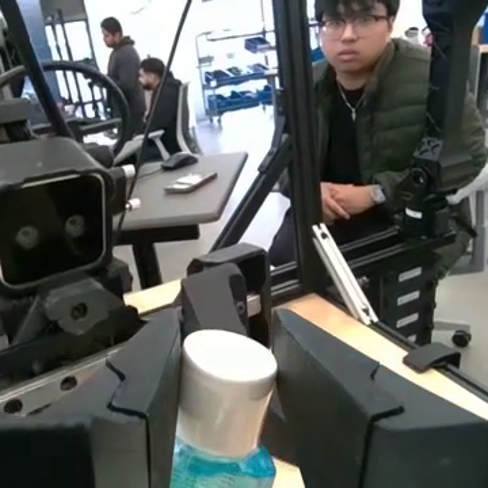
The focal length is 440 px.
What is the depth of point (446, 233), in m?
0.716
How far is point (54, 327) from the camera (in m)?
0.170
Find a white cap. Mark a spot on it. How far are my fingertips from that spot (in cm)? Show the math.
Where the fingertips would meet: at (225, 325), depth ≈ 11.0 cm
White cap: at (228, 363), depth ≈ 9.4 cm
Ahead = object depth - fingertip depth = 9.4 - 11.0 = -1.6 cm
Right of the fingertips ≈ -0.1 cm
Down from the fingertips ≈ 0.6 cm
Distance = sqrt(ahead^2 + right^2 + down^2) = sqrt((-1.6)^2 + (-0.1)^2 + 0.6^2) = 1.7 cm
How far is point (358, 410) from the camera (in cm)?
6.3
